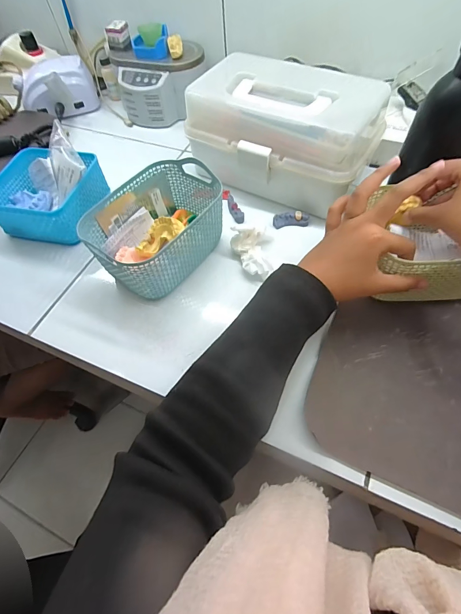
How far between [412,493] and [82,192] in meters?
0.518

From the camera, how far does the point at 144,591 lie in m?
0.190

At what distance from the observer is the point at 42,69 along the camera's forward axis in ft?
2.073

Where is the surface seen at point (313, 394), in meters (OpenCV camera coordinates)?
(0.085, 0.090, 0.329)

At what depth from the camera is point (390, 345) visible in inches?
13.90

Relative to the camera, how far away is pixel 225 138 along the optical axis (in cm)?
44.1

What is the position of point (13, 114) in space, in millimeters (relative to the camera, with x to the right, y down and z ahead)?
(-443, -392, 655)

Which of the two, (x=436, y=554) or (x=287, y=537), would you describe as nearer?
(x=287, y=537)

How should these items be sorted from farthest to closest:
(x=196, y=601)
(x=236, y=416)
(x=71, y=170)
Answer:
(x=71, y=170), (x=236, y=416), (x=196, y=601)

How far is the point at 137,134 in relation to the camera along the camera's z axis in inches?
24.60

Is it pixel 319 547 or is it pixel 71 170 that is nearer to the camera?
pixel 319 547

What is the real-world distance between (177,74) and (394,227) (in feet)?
1.519

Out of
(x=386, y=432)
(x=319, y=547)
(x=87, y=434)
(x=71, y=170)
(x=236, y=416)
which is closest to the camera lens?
(x=319, y=547)

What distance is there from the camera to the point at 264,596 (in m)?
0.158

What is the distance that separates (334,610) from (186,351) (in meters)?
0.248

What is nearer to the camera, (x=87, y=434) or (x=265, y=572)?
(x=265, y=572)

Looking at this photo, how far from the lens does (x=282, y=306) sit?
292mm

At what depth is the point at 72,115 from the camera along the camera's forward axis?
2.080 feet

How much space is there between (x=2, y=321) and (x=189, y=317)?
0.768ft

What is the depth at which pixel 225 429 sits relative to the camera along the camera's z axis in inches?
10.55

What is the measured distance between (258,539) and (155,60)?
0.692 meters

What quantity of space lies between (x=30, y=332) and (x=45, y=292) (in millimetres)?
61

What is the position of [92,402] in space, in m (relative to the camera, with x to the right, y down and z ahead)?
(-0.491, 0.341, 1.141)
